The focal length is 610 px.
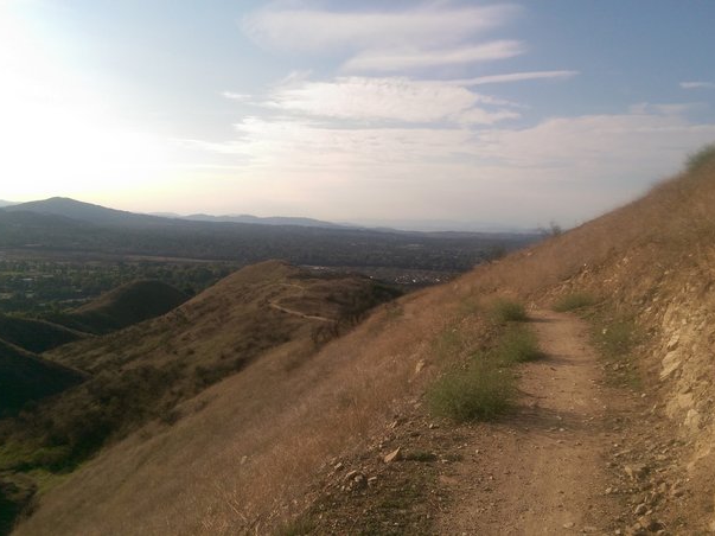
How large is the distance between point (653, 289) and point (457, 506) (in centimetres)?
665

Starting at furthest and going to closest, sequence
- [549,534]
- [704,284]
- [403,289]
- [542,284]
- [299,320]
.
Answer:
[403,289]
[299,320]
[542,284]
[704,284]
[549,534]

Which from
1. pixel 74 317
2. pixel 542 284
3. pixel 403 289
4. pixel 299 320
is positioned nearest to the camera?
pixel 542 284

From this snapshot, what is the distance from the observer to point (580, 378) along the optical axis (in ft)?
29.1

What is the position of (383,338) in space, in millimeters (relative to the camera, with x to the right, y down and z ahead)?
(788, 2129, 18443)

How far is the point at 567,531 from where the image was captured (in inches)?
200

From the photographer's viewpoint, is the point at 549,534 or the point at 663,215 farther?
the point at 663,215

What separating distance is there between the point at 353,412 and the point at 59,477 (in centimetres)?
2263

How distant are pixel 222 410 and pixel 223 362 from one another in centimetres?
1172

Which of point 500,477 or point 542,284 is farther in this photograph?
point 542,284

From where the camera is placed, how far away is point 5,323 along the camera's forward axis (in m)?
55.1

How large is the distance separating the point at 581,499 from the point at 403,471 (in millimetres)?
1875

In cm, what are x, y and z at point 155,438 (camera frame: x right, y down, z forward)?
(-762, 644, 2327)

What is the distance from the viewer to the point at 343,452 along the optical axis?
769 cm

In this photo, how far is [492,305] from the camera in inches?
557

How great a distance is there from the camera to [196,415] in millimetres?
23623

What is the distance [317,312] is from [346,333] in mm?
14868

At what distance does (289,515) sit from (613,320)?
24.4 feet

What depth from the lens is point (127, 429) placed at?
29.7m

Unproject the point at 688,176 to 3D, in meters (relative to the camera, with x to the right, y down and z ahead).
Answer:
(8.52, -2.36, 15.66)

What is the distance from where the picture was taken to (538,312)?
561 inches

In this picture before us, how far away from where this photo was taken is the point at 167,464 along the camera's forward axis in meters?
18.8

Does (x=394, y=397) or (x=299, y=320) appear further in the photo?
(x=299, y=320)
